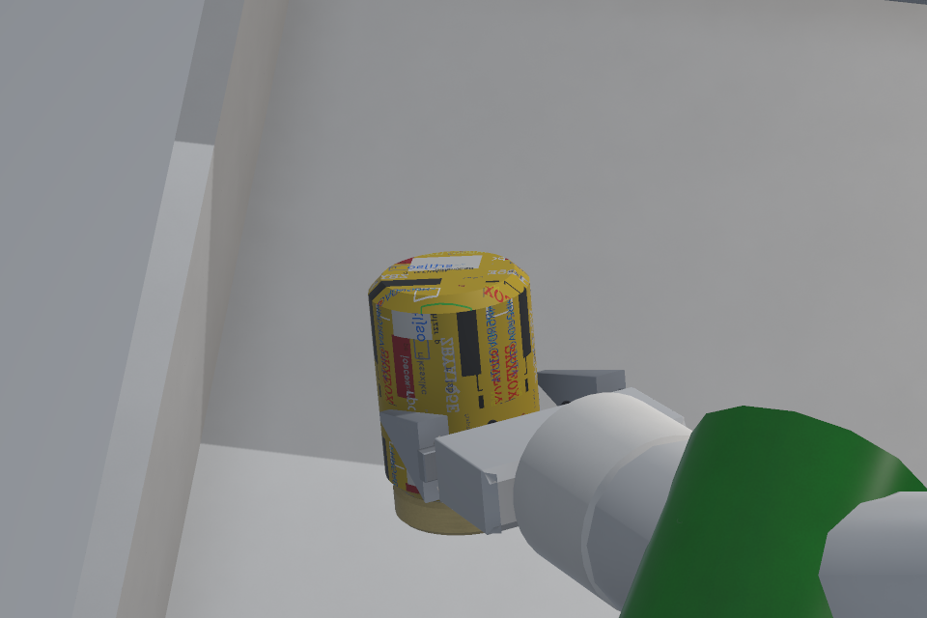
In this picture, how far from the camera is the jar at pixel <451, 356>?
approximately 1.30 meters
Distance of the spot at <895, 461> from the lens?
approximately 1.11 meters
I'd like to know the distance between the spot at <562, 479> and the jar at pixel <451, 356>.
approximately 0.13 meters
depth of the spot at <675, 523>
approximately 1.11 meters
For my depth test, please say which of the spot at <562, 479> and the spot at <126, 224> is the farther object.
the spot at <126, 224>
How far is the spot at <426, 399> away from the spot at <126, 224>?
approximately 1.47 meters
